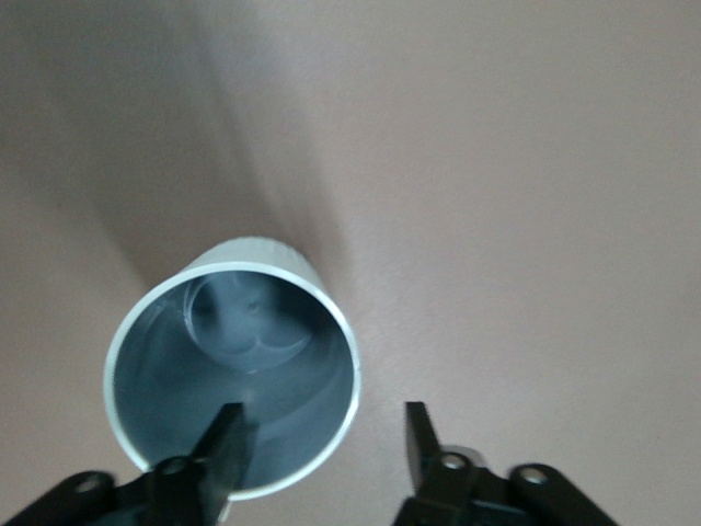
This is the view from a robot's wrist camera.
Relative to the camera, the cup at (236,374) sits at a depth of 20.1 cm.
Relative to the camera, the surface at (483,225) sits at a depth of 23.2 cm.
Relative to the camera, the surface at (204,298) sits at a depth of 19.9 cm.
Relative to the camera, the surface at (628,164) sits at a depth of 24.1 cm.
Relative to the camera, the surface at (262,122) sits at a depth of 20.0 cm.
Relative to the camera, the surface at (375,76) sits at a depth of 20.6 cm.
